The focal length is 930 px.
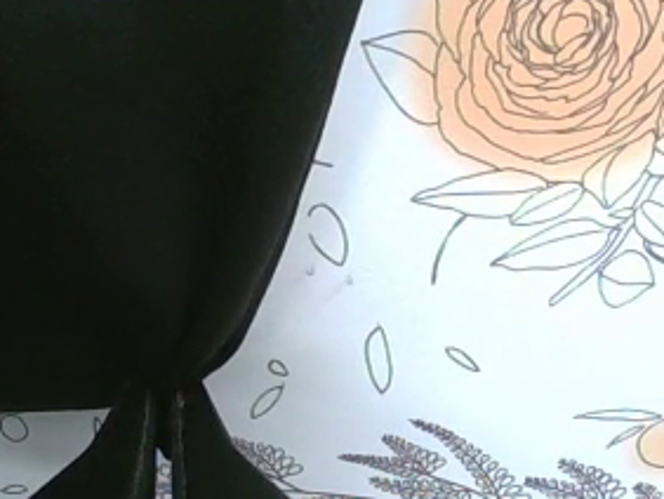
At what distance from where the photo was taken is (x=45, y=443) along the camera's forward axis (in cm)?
14.9

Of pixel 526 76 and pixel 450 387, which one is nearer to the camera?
pixel 526 76

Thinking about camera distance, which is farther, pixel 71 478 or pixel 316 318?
pixel 316 318

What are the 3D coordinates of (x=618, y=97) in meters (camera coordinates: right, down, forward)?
(0.039, -0.021, 0.138)

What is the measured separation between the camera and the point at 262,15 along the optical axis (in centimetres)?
12.1

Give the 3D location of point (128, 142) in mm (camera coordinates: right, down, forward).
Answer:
(-28, -15, 126)

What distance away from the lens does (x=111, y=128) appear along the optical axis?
0.12 m

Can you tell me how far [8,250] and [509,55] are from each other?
2.98 inches

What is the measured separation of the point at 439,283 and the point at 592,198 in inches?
1.00

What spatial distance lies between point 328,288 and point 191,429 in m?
0.04

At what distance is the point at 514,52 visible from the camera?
0.436 feet

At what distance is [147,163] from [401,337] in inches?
1.99

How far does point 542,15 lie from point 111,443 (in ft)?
0.26

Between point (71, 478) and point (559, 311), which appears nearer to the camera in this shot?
point (71, 478)

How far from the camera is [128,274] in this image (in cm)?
13.5

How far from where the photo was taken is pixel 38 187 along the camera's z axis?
4.97 inches

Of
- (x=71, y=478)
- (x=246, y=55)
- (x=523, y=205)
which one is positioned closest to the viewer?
(x=71, y=478)

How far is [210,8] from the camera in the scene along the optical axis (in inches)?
4.71

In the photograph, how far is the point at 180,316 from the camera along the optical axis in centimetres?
14.0

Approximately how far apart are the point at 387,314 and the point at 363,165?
0.084 ft

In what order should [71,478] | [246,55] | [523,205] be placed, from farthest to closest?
[523,205] > [246,55] > [71,478]

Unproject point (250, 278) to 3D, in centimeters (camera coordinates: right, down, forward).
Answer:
(-1.2, 0.4, 13.8)

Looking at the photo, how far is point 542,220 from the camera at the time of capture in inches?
5.73
